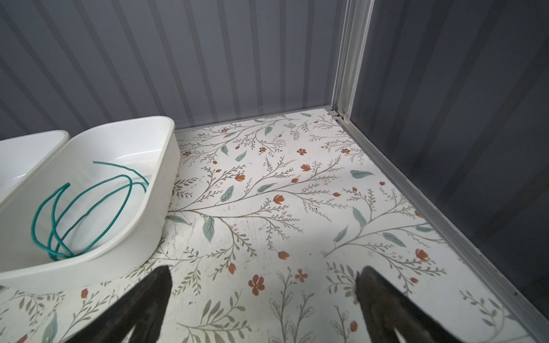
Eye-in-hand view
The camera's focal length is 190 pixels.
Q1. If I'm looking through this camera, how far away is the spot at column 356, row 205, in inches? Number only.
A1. 9.9

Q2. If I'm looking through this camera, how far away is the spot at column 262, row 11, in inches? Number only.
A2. 14.0

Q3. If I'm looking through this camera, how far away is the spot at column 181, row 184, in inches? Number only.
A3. 12.1

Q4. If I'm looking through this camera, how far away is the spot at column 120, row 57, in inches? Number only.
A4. 14.3

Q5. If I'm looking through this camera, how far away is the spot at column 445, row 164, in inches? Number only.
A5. 10.4

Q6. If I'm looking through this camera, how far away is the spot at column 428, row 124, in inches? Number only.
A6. 10.9

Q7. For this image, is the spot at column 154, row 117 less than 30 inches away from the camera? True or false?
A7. true

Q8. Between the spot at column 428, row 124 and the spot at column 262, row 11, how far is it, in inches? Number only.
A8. 13.0

